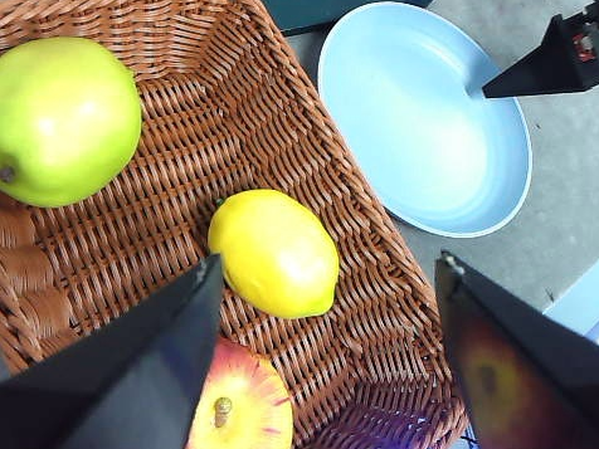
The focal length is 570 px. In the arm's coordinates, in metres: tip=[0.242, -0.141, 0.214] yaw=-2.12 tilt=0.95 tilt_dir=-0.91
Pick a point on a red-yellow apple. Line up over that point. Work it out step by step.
Red-yellow apple: at (239, 414)
Going straight down, the gripper lands at: (153, 388)
Gap right in the picture ≈ 0.023 m
Gap up in the picture ≈ -0.018 m
Picture right, in the arm's axes = (cos(yaw), sin(yaw)) = (cos(-2.12), sin(-2.12)) = (-0.522, -0.853)
Picture up, in the arm's axes = (-sin(yaw), cos(yaw)) = (0.853, -0.522)
Move = gap right × picture right + gap up × picture up = 0.023 × (-0.522, -0.853) + (-0.018) × (0.853, -0.522) = (-0.027, -0.010) m
Goal = tip + move = (0.242, -0.141) + (-0.027, -0.010) = (0.215, -0.151) m
Length of the move = √((-0.027)² + (-0.010)²) = 0.029 m
Lined up before moving (within 0.02 m)? 0.029 ≥ 0.02, so no
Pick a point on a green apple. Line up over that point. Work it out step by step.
Green apple: at (54, 120)
Going straight down, the gripper lands at: (153, 388)
Gap right in the picture ≈ -0.071 m
Gap up in the picture ≈ 0.094 m
Picture right, in the arm's axes = (cos(yaw), sin(yaw)) = (cos(-2.12), sin(-2.12)) = (-0.522, -0.853)
Picture up, in the arm's axes = (-sin(yaw), cos(yaw)) = (0.853, -0.522)
Move = gap right × picture right + gap up × picture up = -0.071 × (-0.522, -0.853) + 0.094 × (0.853, -0.522) = (0.117, 0.011) m
Goal = tip + move = (0.242, -0.141) + (0.117, 0.011) = (0.359, -0.130) m
Length of the move = √(0.117² + 0.011²) = 0.118 m
Lined up before moving (within 0.02 m)? 0.118 ≥ 0.02, so no
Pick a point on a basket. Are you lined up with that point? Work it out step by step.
Basket: at (232, 93)
Going straight down, the gripper lands at: (153, 388)
Gap right in the picture ≈ 0.019 m
Gap up in the picture ≈ 0.174 m
Picture right, in the arm's axes = (cos(yaw), sin(yaw)) = (cos(-2.12), sin(-2.12)) = (-0.522, -0.853)
Picture up, in the arm's axes = (-sin(yaw), cos(yaw)) = (0.853, -0.522)
Move = gap right × picture right + gap up × picture up = 0.019 × (-0.522, -0.853) + 0.174 × (0.853, -0.522) = (0.139, -0.107) m
Goal = tip + move = (0.242, -0.141) + (0.139, -0.107) = (0.381, -0.248) m
Length of the move = √(0.139² + (-0.107)²) = 0.175 m
Lined up (within 0.02 m)? 0.175 ≥ 0.02, so no
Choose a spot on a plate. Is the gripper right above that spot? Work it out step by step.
Plate: at (423, 125)
Going straight down, the gripper lands at: (153, 388)
Gap right in the picture ≈ 0.185 m
Gap up in the picture ≈ 0.209 m
Picture right, in the arm's axes = (cos(yaw), sin(yaw)) = (cos(-2.12), sin(-2.12)) = (-0.522, -0.853)
Picture up, in the arm's axes = (-sin(yaw), cos(yaw)) = (0.853, -0.522)
Move = gap right × picture right + gap up × picture up = 0.185 × (-0.522, -0.853) + 0.209 × (0.853, -0.522) = (0.082, -0.267) m
Goal = tip + move = (0.242, -0.141) + (0.082, -0.267) = (0.324, -0.408) m
Length of the move = √(0.082² + (-0.267)²) = 0.279 m
Lined up (within 0.02 m)? 0.279 ≥ 0.02, so no
